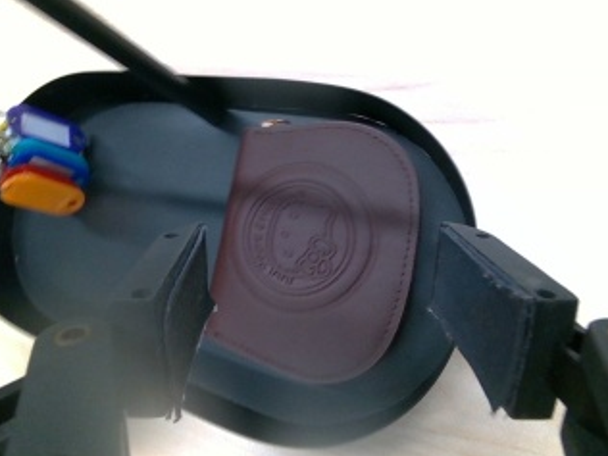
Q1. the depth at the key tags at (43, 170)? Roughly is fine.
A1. Approximately 21 cm

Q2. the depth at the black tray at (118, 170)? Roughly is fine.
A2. Approximately 25 cm

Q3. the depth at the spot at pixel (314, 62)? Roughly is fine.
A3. Approximately 22 cm

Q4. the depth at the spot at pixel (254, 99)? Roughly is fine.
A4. Approximately 21 cm

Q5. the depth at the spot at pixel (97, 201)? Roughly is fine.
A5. Approximately 25 cm

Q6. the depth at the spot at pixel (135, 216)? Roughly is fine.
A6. Approximately 24 cm

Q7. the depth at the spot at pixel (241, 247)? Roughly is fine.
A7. Approximately 18 cm

